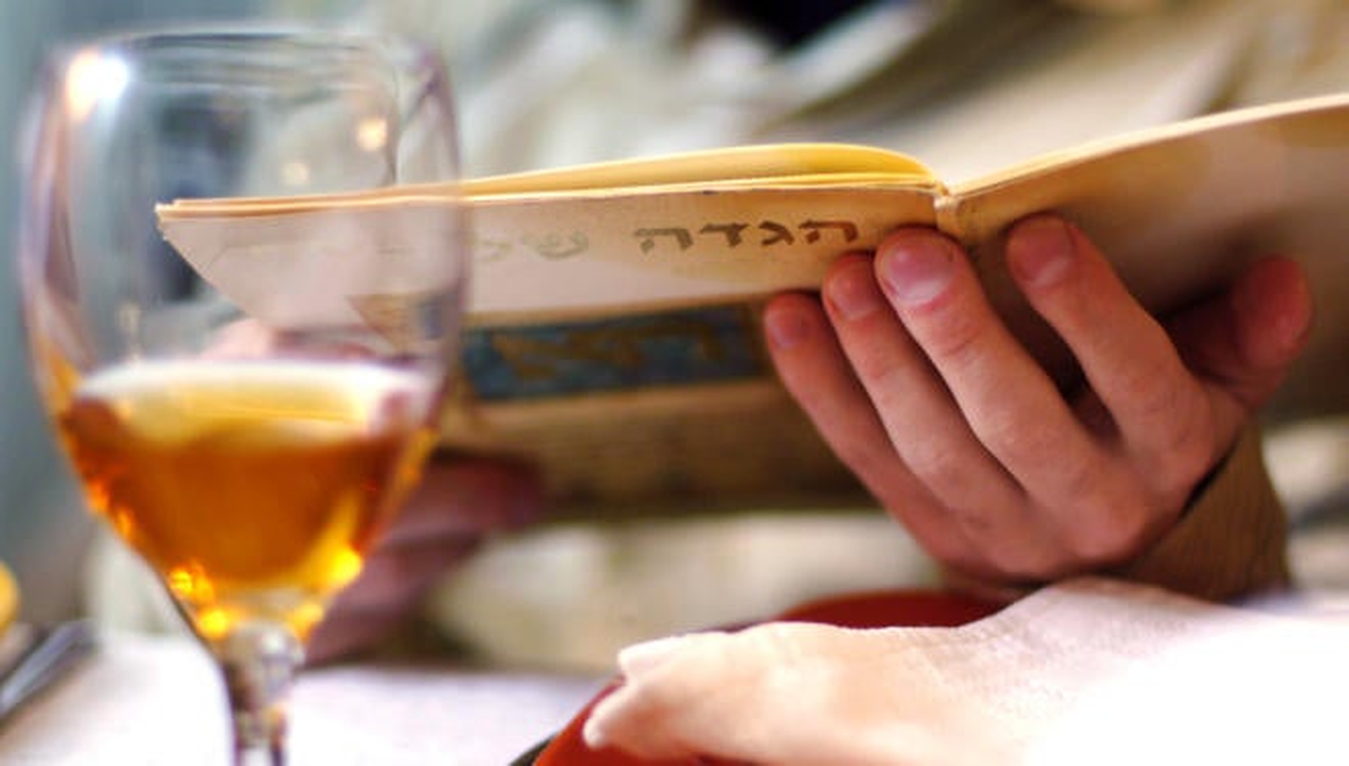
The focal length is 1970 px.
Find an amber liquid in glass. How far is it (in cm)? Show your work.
Pixel: (246, 476)
Edge pixels: (78, 468), (409, 481)
Apparent size = sqrt((409 - 78)**2 + (481 - 468)**2) = 331 px
Real size ~ 5.8 cm
Distance = focal length * real size / apparent size = 1970 * 5.8 / 331 = 34.5 cm
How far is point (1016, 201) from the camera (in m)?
0.404
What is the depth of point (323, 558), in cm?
35.0
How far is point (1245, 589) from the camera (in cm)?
47.1
